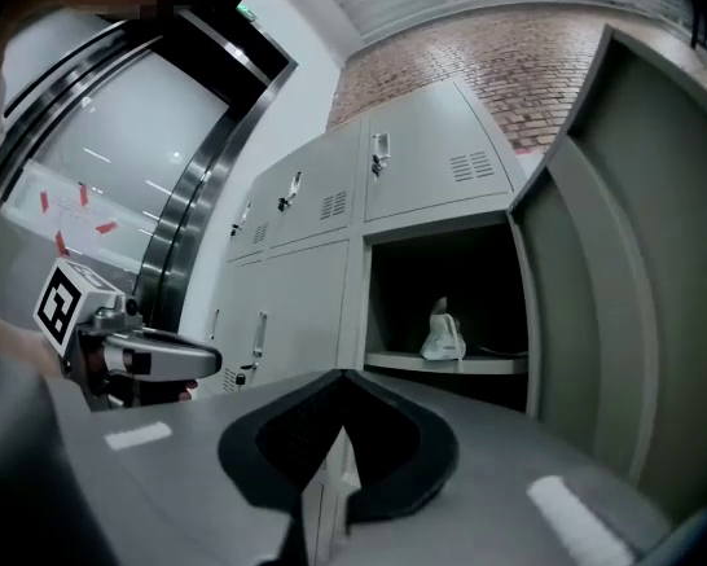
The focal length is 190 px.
What's the distance to the spot at pixel (x=444, y=220) from the camera position?

Roughly 289 millimetres.

What is the distance between the camera and the spot at pixel (x=290, y=163)?

It's about 628 millimetres away.

Give an estimate of the distance between the bag at (x=442, y=333) and the spot at pixel (x=183, y=237).

About 821 millimetres.

Which one's further back, the bag at (x=442, y=333) or the spot at pixel (x=268, y=136)?

the spot at pixel (x=268, y=136)

Of the spot at pixel (x=337, y=112) and the spot at pixel (x=183, y=237), which is a longer way from the camera?

It's the spot at pixel (x=337, y=112).

